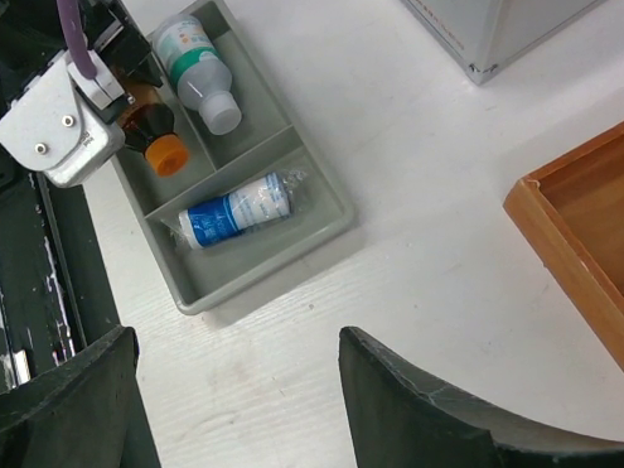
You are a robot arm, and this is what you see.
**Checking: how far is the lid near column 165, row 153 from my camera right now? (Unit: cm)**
Approximately 35.3 centimetres.

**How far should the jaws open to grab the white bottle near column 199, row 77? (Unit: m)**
Approximately 0.041 metres.

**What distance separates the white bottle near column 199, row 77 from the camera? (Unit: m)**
Approximately 0.377 metres.

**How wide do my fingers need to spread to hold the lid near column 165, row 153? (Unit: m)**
Approximately 0.028 metres.

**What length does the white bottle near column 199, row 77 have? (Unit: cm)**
Approximately 10.5 centimetres.

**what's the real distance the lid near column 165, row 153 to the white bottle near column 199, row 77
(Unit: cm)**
Approximately 7.3 centimetres.

